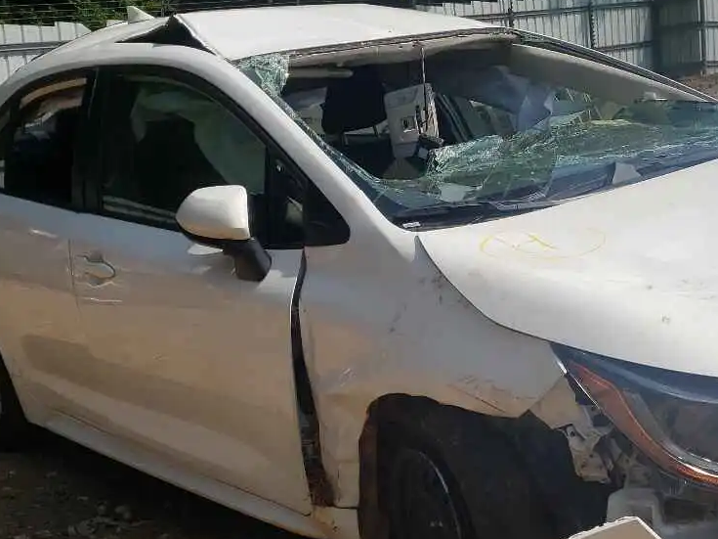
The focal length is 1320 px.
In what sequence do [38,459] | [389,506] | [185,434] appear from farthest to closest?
[38,459] → [185,434] → [389,506]

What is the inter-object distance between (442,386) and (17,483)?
9.30 ft

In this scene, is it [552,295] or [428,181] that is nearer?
[552,295]

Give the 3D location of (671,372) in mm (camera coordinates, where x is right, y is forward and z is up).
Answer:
(661, 2756, -216)

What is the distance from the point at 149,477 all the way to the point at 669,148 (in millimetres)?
2471

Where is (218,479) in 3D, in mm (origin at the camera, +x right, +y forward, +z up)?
(-441, 4168, -661)

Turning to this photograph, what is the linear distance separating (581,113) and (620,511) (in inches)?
80.4

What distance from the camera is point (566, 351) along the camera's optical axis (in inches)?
114

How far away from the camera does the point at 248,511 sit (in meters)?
4.02

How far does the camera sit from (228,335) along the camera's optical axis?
388 centimetres

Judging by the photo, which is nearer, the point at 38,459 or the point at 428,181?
the point at 428,181

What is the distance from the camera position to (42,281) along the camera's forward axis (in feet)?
16.1

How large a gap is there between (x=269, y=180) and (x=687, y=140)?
1.40 meters

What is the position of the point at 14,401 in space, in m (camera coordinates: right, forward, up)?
(-1.40, 5.50, -0.54)

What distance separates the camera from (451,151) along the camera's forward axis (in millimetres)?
4143

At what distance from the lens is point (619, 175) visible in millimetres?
3870

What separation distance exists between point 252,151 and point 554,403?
1.46m

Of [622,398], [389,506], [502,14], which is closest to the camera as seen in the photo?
[622,398]

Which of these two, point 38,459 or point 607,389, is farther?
point 38,459

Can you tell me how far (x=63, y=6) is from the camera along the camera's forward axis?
2009cm

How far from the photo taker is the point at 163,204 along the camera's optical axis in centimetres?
435

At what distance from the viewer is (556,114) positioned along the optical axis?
14.8 ft

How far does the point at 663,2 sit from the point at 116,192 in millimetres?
24632
